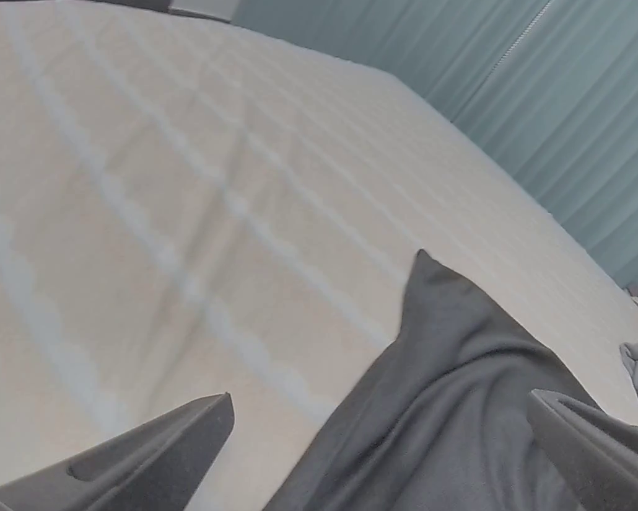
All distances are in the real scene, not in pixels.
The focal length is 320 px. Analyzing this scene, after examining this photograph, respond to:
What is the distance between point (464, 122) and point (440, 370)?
153.4 centimetres

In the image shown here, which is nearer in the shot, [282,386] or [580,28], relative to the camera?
[282,386]

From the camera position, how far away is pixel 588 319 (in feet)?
1.608

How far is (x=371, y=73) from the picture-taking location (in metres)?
0.988

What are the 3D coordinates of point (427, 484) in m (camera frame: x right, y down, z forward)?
(0.055, 0.130, 0.152)

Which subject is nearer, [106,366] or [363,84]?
[106,366]

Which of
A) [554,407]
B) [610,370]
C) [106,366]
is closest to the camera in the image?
[554,407]

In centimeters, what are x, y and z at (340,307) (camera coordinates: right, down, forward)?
(1.5, 3.7, 22.9)

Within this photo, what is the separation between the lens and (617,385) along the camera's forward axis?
14.36 inches

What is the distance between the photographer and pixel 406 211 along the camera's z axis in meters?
0.379

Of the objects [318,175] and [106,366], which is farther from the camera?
[318,175]

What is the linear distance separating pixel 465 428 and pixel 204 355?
0.168 meters

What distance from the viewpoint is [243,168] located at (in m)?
0.278

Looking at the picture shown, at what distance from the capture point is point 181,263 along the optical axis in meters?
0.190

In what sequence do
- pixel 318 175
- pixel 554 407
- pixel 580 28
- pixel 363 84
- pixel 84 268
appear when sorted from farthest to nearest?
pixel 580 28 → pixel 363 84 → pixel 318 175 → pixel 84 268 → pixel 554 407

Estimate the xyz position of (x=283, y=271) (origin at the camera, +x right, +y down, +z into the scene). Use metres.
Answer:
(-0.025, 0.011, 0.226)

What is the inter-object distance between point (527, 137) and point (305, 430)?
1.618 metres

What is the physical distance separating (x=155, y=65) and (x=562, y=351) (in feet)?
2.032

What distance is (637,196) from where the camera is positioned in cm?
105.1

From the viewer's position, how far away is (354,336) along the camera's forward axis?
8.54 inches

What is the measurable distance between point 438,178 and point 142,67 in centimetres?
47.7

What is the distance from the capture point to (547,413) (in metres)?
0.068

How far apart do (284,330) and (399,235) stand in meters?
0.187
